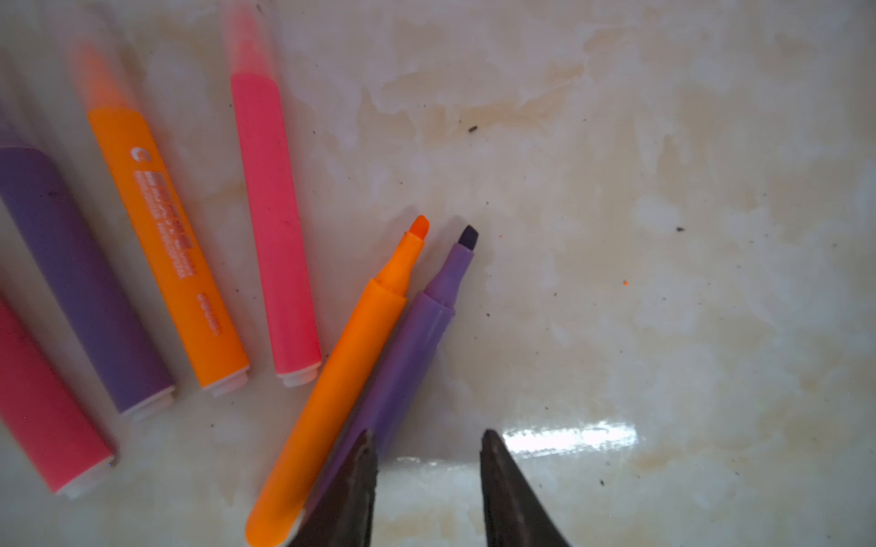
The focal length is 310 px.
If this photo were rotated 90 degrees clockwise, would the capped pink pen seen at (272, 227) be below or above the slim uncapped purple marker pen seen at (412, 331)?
Above

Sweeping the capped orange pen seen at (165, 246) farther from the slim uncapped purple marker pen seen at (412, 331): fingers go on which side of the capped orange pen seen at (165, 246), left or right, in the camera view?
Right

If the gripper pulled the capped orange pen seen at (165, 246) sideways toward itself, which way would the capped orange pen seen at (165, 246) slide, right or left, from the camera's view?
Right

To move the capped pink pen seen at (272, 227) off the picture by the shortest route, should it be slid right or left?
Left

